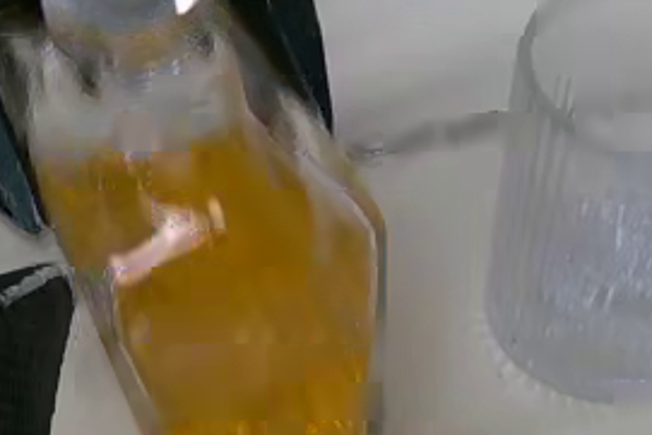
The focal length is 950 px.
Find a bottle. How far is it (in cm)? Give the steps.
Pixel: (217, 227)
Endpoints: (68, 259), (331, 140)
Size in pixels = √((331 - 68)² + (259 - 140)²) = 289 px
Physical size ≈ 5.0 cm
Depth = focal length × physical size / size in pixels = 950 × 5.0 / 289 = 16.4 cm
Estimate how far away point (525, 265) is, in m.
0.238
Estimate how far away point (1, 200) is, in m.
0.172
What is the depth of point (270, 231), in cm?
15.6
